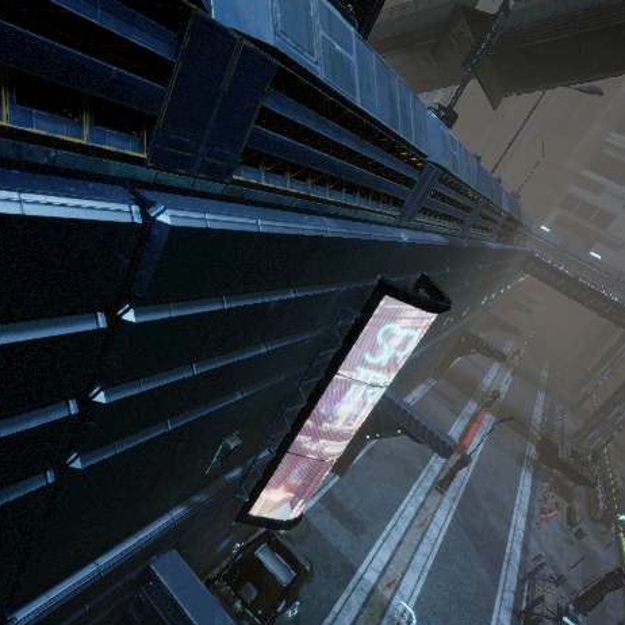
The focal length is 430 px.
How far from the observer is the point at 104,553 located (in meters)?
6.75

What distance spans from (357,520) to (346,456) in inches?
104

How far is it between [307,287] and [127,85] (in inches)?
148

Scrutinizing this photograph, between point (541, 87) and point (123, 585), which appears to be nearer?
point (123, 585)

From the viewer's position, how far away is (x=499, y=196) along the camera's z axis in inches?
672

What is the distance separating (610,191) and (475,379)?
1853 inches

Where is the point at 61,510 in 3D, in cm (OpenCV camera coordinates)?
(-294, 232, 495)

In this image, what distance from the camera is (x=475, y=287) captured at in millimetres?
22282

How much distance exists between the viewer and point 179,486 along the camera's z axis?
24.3 ft

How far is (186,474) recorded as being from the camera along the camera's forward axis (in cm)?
732

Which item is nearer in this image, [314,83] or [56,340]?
[56,340]

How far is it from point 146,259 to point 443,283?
12210 mm

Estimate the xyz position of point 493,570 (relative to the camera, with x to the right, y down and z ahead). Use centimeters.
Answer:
(811, 1162, 1978)

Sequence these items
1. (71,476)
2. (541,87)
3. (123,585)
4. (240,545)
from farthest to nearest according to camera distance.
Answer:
(541,87), (240,545), (123,585), (71,476)

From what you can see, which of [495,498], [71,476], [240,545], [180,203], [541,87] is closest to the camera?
[180,203]

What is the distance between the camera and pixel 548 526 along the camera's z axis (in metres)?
25.0

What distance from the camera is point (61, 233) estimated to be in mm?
2654

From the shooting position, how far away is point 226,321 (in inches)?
192

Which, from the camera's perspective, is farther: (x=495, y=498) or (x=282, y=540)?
(x=495, y=498)

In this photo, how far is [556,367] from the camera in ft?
182

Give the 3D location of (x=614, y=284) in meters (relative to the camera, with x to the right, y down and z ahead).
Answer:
(31.80, -2.92, 46.83)

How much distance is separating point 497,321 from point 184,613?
138 feet

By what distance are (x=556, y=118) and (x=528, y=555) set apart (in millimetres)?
64582
